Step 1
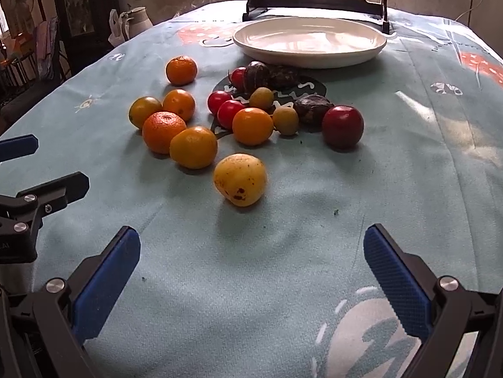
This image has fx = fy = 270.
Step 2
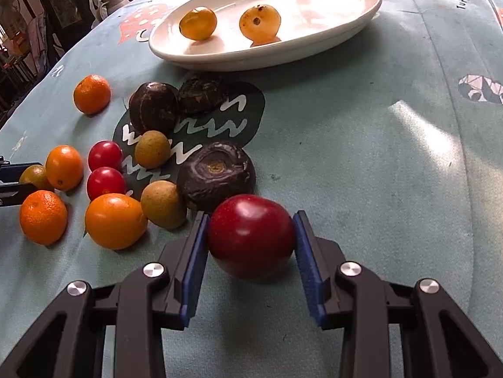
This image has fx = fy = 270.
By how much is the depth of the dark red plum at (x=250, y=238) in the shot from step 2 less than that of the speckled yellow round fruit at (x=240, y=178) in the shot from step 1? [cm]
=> 8.5cm
